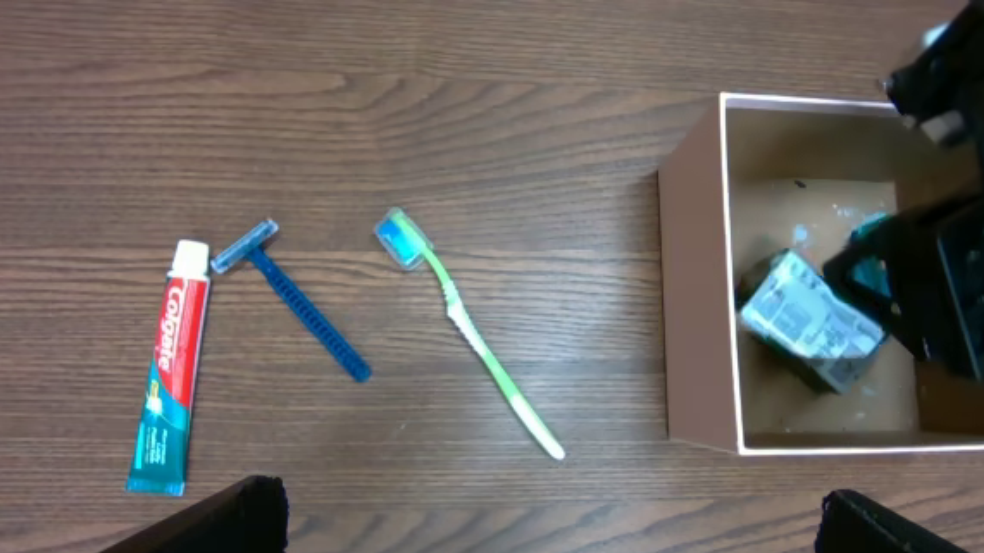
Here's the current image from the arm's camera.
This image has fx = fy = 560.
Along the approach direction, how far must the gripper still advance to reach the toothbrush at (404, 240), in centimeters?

26.3 centimeters

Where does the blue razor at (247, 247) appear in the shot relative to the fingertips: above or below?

above

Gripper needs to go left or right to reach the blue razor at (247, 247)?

left

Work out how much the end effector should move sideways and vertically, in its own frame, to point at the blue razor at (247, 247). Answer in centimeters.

left: 18.0 centimeters; down: 4.0 centimeters

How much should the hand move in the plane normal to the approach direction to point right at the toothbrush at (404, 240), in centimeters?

left: 9.1 centimeters; down: 4.2 centimeters

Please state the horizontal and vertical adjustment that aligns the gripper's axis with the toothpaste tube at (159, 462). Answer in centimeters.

left: 22.0 centimeters; down: 14.2 centimeters

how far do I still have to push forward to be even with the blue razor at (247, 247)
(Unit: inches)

9.6 inches

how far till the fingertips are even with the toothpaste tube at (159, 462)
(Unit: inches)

6.8 inches

